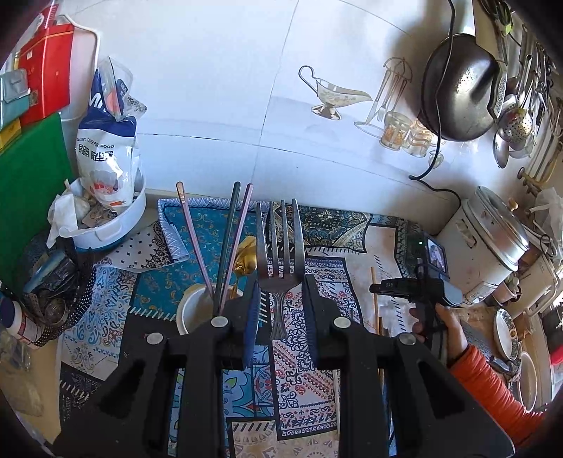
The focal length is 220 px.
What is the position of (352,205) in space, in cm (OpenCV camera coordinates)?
(16.2, -5.0, 47.6)

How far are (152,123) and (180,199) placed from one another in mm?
224

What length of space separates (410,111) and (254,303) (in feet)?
1.391

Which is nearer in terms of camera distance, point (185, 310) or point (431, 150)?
point (185, 310)

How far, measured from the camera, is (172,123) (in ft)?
1.037

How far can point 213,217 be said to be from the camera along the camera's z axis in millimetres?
446

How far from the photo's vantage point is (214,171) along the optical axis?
1.297ft

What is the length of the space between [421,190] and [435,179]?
50 millimetres

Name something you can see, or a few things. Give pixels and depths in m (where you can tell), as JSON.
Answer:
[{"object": "tiled wall", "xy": [246, 88], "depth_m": 0.290}, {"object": "white cup", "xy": [190, 311], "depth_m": 0.225}, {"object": "steel fork", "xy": [280, 285], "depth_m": 0.124}, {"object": "rice cooker", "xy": [489, 254]}, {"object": "gold spoon", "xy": [246, 262], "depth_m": 0.243}, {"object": "wok", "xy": [461, 88]}]

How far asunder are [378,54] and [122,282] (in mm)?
578

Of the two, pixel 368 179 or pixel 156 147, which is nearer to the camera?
pixel 156 147

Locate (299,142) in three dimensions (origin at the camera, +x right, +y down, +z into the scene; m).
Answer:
(0.031, -0.150, 0.367)

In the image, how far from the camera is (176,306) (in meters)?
0.298

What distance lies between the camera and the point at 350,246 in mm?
498

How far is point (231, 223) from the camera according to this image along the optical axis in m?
0.229

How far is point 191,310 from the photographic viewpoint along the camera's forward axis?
227mm

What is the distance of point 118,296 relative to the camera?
271 millimetres

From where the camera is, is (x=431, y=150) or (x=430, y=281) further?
(x=431, y=150)
